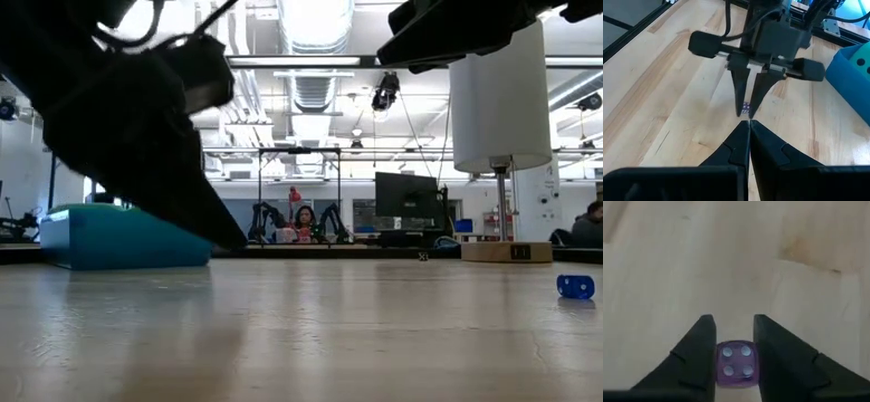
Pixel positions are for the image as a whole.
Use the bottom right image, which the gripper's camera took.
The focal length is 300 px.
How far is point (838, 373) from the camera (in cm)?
6.4
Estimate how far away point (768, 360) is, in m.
0.082
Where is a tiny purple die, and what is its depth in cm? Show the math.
Location: (736, 362)
Endpoints: (737, 340), (737, 387)
Apparent span = 387 - 340 = 47 px
Real span ≈ 1.4 cm
Depth = focal length × real span / apparent span = 300 × 1.4 / 47 = 8.9 cm
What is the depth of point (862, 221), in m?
0.169
